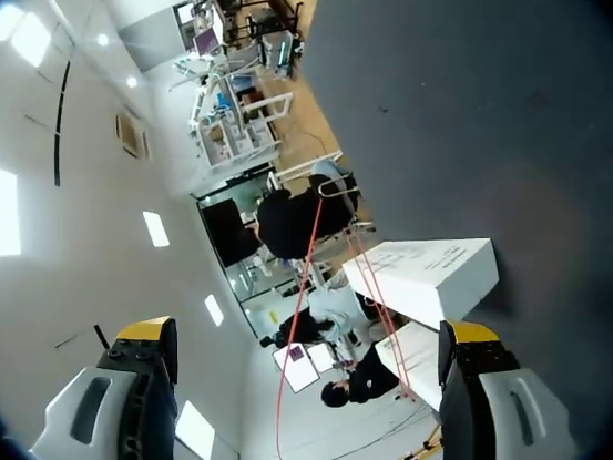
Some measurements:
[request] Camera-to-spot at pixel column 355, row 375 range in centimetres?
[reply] 145 cm
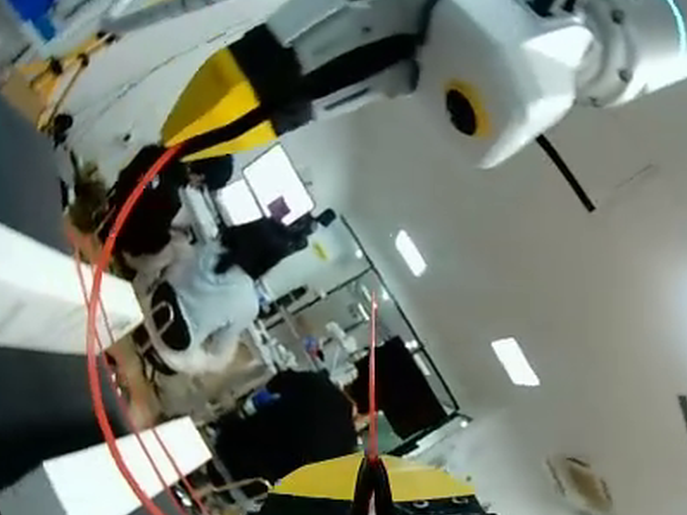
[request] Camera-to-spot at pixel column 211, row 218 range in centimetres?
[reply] 235 cm
